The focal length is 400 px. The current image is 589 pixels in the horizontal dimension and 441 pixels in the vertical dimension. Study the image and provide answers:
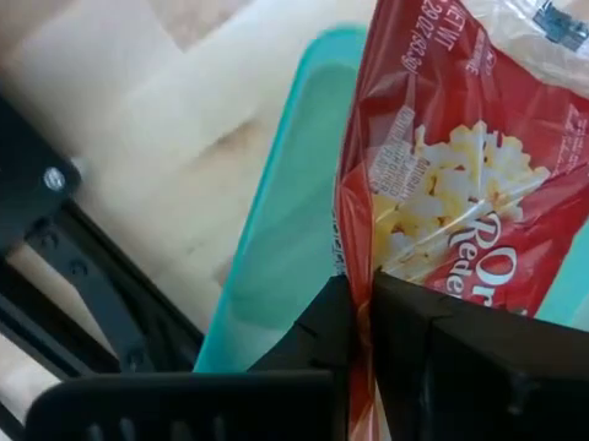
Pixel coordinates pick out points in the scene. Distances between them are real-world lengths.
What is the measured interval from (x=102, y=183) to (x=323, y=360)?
7.00 inches

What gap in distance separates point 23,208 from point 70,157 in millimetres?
31

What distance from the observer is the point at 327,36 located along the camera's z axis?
192mm

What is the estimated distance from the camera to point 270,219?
0.743 ft

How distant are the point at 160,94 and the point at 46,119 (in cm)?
5.2

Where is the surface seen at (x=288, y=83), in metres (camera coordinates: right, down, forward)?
(-0.002, -0.068, 0.198)

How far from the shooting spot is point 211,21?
0.18 m

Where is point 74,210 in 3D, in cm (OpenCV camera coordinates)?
(-10.8, -0.5, 20.2)

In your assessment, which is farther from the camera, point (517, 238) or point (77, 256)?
point (77, 256)

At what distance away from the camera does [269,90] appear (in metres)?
0.20

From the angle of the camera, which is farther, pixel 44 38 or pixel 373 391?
pixel 44 38

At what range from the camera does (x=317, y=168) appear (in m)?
0.22

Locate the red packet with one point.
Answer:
(464, 233)

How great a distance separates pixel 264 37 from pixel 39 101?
0.11m

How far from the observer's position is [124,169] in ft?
0.66

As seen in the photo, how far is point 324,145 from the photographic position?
8.42 inches

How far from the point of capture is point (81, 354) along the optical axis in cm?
22.7
